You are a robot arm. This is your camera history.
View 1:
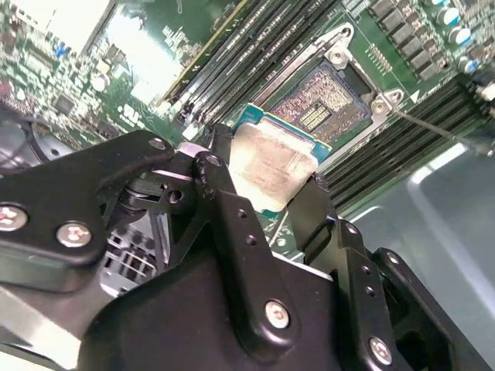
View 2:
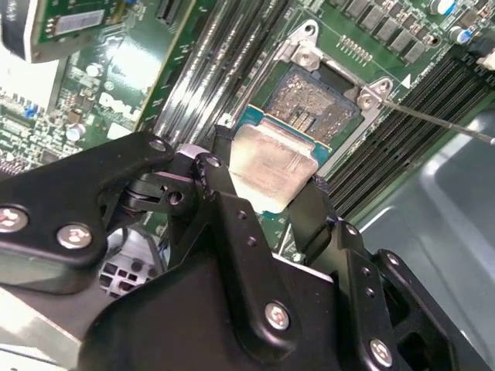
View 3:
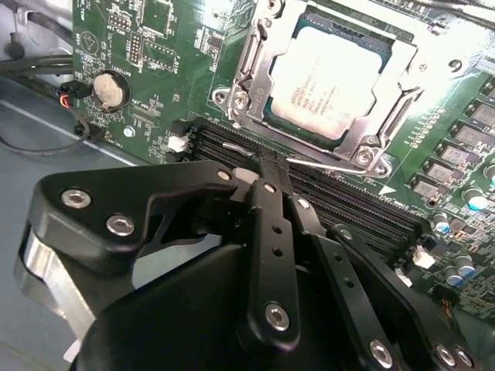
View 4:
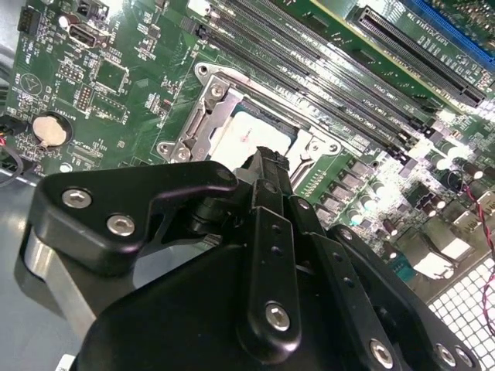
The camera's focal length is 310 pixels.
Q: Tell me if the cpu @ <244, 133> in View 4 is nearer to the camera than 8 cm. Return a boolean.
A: false
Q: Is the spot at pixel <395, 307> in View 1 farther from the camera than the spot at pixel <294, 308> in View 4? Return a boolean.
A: true
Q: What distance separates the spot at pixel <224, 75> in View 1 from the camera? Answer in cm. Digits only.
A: 19.5
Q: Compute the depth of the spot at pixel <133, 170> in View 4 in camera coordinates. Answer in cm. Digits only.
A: 8.9
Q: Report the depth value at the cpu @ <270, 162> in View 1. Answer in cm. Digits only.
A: 14.3
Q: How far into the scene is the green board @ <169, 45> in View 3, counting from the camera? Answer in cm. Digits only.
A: 16.2
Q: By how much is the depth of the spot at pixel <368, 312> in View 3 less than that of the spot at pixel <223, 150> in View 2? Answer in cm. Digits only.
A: 5.3
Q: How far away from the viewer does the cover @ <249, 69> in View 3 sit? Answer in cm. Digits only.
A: 15.0
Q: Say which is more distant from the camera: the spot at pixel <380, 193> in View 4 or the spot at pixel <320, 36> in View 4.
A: spot at pixel <380, 193> in View 4
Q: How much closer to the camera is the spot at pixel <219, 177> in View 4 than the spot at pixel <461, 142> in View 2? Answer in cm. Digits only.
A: 8.8
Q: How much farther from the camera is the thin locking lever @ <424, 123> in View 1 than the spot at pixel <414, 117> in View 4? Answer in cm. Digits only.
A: 2.8
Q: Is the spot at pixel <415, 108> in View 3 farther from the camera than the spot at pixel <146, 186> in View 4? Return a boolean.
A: true
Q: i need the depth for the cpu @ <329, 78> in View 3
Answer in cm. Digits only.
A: 13.9
